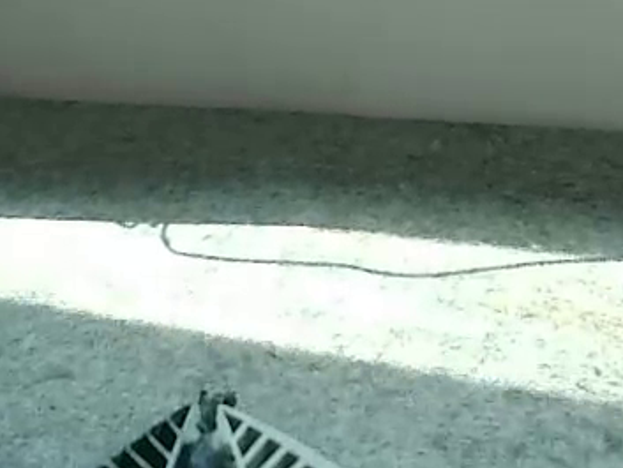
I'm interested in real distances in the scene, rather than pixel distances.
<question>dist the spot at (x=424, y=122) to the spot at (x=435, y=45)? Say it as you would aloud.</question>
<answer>Four centimetres.</answer>
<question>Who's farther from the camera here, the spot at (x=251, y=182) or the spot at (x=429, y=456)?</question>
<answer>The spot at (x=251, y=182).</answer>
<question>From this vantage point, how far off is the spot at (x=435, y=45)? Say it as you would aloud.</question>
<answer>Forty-five centimetres.</answer>
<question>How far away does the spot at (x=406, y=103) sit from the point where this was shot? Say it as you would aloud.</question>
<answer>Forty-seven centimetres.</answer>
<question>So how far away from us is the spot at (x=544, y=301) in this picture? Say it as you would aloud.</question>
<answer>Thirty-three centimetres.</answer>
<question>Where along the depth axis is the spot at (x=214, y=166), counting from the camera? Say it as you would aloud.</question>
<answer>Forty-three centimetres.</answer>
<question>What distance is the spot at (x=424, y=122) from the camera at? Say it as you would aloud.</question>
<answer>Forty-six centimetres.</answer>
